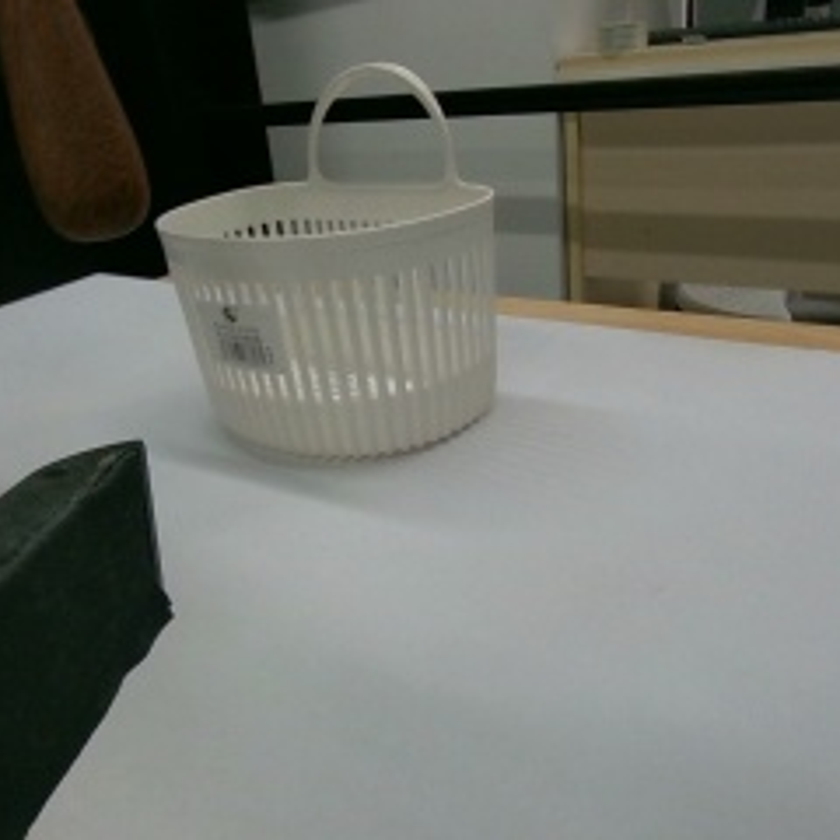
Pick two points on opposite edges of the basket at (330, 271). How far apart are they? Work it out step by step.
Real size ~ 13.8 cm
Edge pixels: (188, 316), (493, 225)
Size in pixels = sqrt((493 - 188)**2 + (316 - 225)**2) = 318 px
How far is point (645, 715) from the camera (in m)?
0.197
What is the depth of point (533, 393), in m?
0.384
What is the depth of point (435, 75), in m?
1.494
